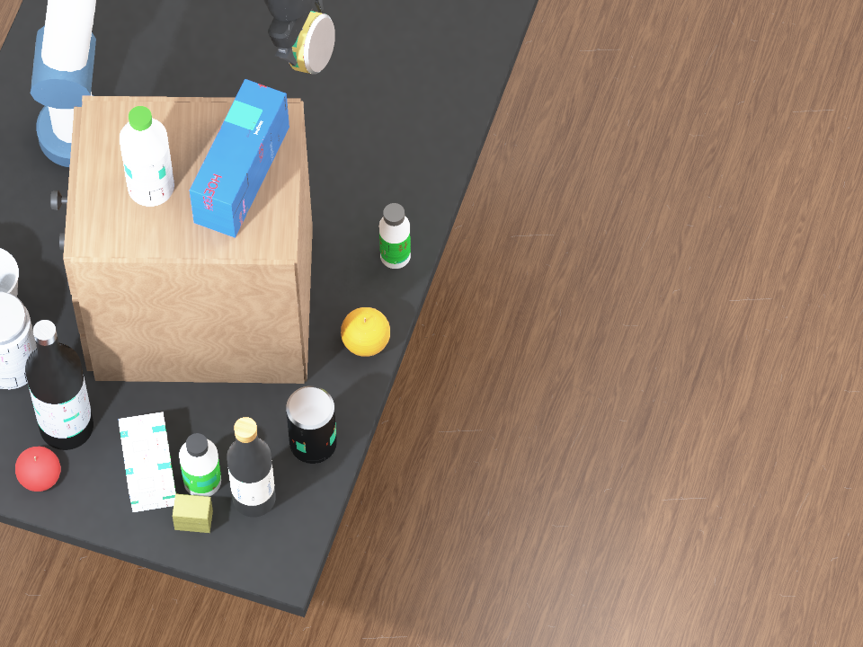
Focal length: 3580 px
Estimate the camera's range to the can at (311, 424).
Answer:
16.0ft
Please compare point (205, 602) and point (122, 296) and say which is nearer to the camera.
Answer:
point (122, 296)
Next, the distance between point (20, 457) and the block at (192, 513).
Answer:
0.8ft
